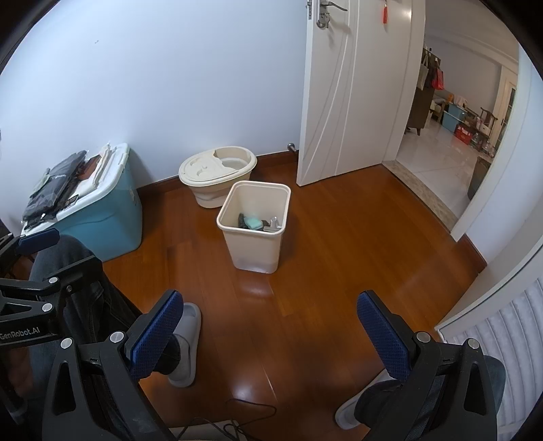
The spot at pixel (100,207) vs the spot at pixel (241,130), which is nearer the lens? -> the spot at pixel (100,207)
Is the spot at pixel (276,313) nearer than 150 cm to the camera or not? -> yes
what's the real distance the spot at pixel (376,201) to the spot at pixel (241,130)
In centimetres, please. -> 85.6 cm
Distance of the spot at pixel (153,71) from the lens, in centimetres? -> 62.0 cm
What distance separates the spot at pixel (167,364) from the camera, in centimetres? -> 44.7 cm
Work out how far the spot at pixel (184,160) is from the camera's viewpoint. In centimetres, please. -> 105.0 cm
